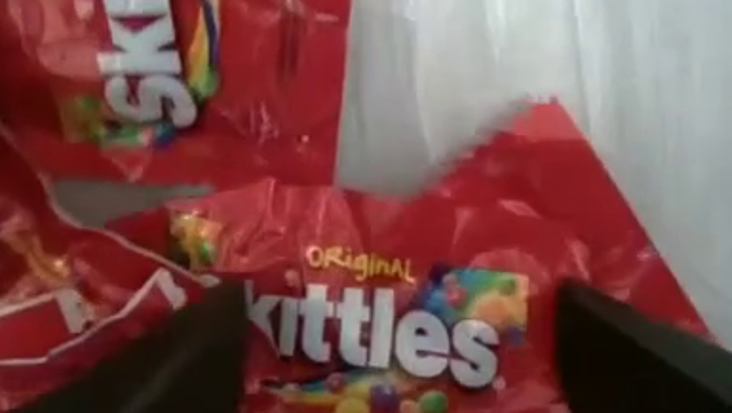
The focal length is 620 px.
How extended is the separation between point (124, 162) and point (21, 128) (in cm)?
1.8

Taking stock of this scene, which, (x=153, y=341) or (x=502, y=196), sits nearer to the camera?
(x=153, y=341)

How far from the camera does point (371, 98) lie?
0.118 m

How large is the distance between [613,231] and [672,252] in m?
0.028

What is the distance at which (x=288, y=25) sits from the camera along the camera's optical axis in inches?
4.03

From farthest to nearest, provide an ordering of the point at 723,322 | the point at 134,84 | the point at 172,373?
the point at 723,322, the point at 134,84, the point at 172,373

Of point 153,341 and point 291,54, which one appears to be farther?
point 291,54

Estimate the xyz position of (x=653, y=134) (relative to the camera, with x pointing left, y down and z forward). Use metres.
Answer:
(-0.056, -0.014, 0.122)

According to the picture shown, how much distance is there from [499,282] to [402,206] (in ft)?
0.068

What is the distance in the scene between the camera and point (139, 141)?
10.5 centimetres

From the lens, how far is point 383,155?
12.0 centimetres

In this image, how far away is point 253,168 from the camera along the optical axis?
4.17 inches

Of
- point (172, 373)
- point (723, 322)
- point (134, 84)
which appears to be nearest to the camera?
point (172, 373)

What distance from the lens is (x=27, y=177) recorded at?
105 millimetres

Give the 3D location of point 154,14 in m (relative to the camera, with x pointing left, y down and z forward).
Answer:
(0.034, -0.031, 0.099)

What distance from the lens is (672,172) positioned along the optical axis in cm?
12.3

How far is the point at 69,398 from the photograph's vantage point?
0.062 m

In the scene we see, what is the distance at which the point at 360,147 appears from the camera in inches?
4.70

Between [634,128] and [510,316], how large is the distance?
1.85 inches

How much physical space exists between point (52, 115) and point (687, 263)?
0.125 metres

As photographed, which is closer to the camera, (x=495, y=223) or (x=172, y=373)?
(x=172, y=373)

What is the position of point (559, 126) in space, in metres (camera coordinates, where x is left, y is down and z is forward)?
(-0.034, -0.014, 0.109)

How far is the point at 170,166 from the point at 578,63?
0.257ft
